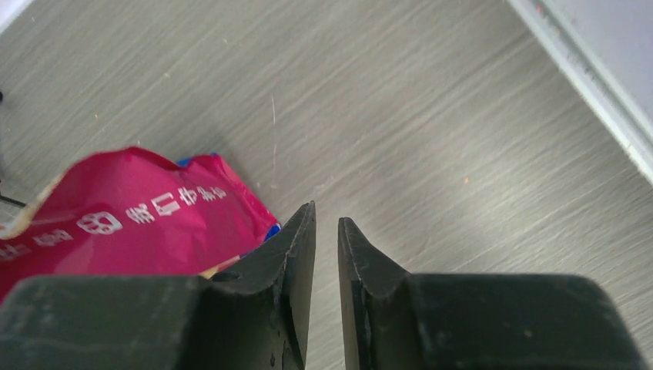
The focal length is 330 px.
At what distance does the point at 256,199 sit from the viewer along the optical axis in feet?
1.152

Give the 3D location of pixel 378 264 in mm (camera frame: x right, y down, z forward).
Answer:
(14, 21, 92)

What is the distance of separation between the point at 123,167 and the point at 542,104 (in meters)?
0.345

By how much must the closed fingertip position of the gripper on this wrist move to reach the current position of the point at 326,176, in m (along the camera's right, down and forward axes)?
(0.001, -0.026, 0.191)

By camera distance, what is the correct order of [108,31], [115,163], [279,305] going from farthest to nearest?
[108,31] → [115,163] → [279,305]

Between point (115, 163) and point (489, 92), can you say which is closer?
point (115, 163)

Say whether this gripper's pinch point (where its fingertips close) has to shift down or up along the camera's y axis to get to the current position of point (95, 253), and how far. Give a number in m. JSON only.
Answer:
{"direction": "down", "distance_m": 0.024}

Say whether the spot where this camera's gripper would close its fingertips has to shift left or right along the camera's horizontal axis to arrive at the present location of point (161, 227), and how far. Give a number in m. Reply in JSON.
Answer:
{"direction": "left", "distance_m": 0.114}

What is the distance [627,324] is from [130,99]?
0.550 metres

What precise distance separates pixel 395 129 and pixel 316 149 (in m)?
0.081

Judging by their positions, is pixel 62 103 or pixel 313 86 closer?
pixel 313 86

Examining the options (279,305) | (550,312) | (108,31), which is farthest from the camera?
(108,31)

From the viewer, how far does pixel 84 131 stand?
40.9 cm

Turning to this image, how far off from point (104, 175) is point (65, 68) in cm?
30.8

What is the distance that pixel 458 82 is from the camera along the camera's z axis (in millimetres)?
311

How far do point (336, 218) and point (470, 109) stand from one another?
0.541 ft

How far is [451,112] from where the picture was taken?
0.313 m

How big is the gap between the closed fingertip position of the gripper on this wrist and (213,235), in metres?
0.141

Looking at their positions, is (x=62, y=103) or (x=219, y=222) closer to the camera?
(x=219, y=222)

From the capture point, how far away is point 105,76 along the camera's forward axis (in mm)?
402

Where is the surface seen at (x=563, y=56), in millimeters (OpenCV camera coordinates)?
(208, -115, 292)

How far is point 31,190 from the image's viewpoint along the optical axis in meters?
0.429

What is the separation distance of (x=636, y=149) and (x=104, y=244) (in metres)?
0.413

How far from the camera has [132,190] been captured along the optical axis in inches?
8.91

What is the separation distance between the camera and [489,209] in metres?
0.306

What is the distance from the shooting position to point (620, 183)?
0.927 feet

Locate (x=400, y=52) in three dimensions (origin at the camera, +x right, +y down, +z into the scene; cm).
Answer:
(7.0, -13.0, 32.3)
